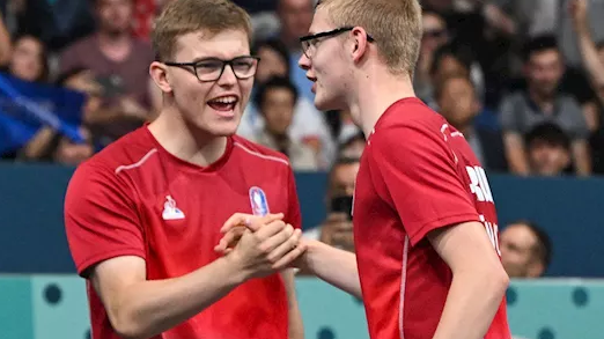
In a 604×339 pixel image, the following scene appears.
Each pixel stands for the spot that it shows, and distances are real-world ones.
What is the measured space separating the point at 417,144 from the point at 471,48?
828 centimetres

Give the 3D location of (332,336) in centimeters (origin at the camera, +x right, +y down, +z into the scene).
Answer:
(15, 80, 861)

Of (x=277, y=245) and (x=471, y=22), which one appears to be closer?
(x=277, y=245)

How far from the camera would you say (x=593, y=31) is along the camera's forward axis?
515 inches

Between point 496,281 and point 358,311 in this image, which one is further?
point 358,311

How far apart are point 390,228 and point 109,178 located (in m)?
1.07

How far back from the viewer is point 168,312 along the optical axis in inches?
198

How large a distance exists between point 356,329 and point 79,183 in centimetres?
347

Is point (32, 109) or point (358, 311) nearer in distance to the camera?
point (358, 311)

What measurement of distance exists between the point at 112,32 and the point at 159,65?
19.2 ft

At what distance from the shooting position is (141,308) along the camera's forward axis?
5075 millimetres

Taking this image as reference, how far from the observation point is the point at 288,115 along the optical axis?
11.3 metres

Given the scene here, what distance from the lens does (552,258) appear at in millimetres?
11406

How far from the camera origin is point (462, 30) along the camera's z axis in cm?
1287

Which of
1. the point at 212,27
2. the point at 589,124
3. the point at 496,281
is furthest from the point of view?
the point at 589,124

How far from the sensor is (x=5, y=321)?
8114 mm

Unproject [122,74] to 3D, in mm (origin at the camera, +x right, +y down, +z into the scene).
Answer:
(-1123, -592, 11132)

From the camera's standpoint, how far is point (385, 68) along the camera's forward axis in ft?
15.9

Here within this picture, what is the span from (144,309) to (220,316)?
435mm

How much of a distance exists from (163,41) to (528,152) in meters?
6.97

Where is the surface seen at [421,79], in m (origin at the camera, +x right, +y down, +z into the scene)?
(0.81, -0.61, 12.15)

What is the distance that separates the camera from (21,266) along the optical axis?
1028 centimetres

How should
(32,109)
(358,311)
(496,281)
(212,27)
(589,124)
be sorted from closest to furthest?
(496,281)
(212,27)
(358,311)
(32,109)
(589,124)
